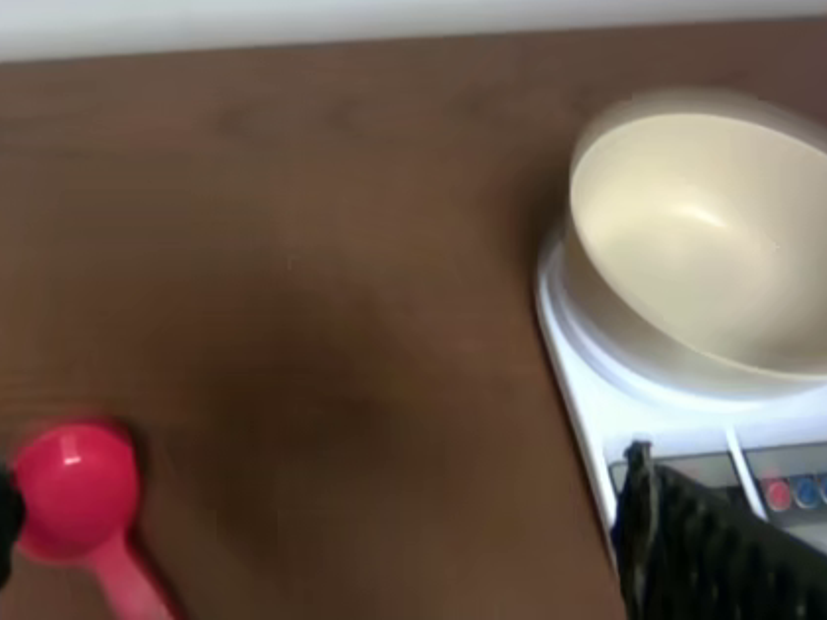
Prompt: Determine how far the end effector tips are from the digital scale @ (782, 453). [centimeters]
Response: 34.3

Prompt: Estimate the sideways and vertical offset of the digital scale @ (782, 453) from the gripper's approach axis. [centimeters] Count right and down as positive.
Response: [24.1, 16.1]

